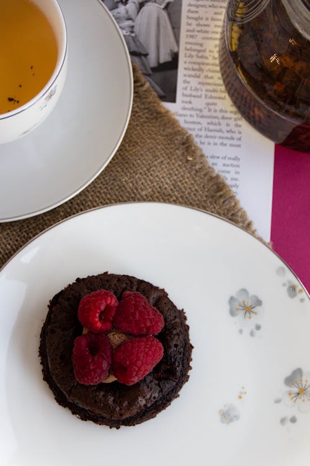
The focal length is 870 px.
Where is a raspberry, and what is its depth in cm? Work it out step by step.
Position in the image: (136, 359)
Opposite edges: (115, 376), (159, 340)
Span in the image = √((159 − 115)² + (376 − 340)²) = 57 px
True span ≈ 2.6 cm
Distance from the camera = focal length × true span / span in the image = 870 × 2.6 / 57 = 39.7 cm
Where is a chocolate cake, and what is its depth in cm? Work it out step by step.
Position in the image: (115, 392)
Opposite edges: (46, 319), (178, 392)
Span in the image = √((178 − 46)² + (392 − 319)²) = 151 px
True span ≈ 7.4 cm
Distance from the camera = focal length × true span / span in the image = 870 × 7.4 / 151 = 42.6 cm
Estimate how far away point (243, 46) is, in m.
0.424
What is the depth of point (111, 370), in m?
0.412
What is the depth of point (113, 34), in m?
0.439
